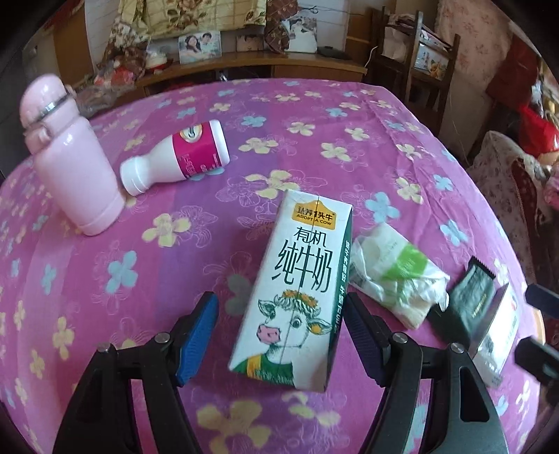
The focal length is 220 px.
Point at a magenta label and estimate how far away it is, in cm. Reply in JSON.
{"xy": [180, 155], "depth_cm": 16.5}
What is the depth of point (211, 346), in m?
0.119
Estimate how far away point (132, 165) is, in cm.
16.2
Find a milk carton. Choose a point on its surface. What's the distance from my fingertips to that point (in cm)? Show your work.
Where the fingertips would meet: pixel (278, 295), depth ≈ 13.1 cm
Milk carton: pixel (297, 279), depth ≈ 10.6 cm
Ahead = object depth - fingertip depth = 10.6 - 13.1 = -2.5 cm
Right of the fingertips ≈ 1.0 cm
Down from the fingertips ≈ -1.5 cm
Straight-line distance = sqrt(ahead^2 + right^2 + down^2) = sqrt((-2.5)^2 + 1.0^2 + (-1.5)^2) = 3.1 cm
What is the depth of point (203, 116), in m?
0.284
